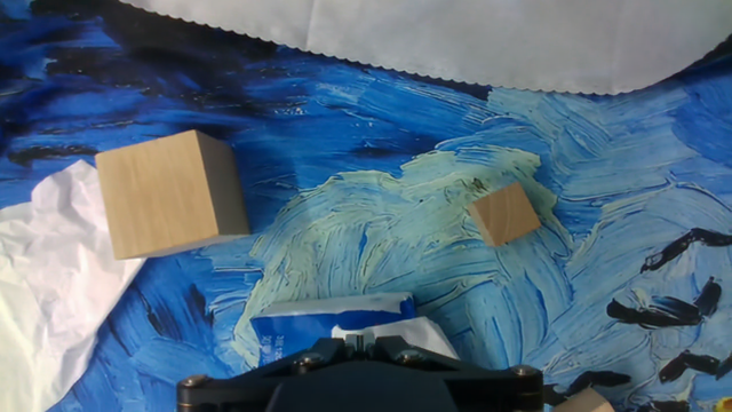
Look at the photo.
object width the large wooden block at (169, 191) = 7.9 cm.
